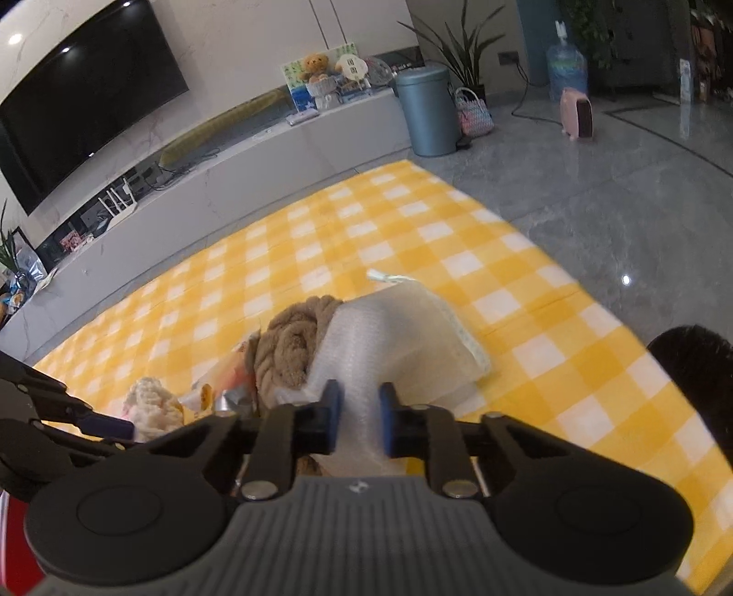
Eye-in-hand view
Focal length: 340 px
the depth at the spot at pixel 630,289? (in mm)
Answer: 651 mm
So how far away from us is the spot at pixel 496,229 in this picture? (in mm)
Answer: 295 mm
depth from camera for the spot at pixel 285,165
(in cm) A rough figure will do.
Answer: 146 cm
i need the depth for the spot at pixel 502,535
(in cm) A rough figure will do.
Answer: 4 cm
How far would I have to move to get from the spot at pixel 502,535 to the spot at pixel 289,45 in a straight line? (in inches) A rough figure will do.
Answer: 73 in
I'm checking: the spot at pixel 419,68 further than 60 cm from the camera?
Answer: Yes
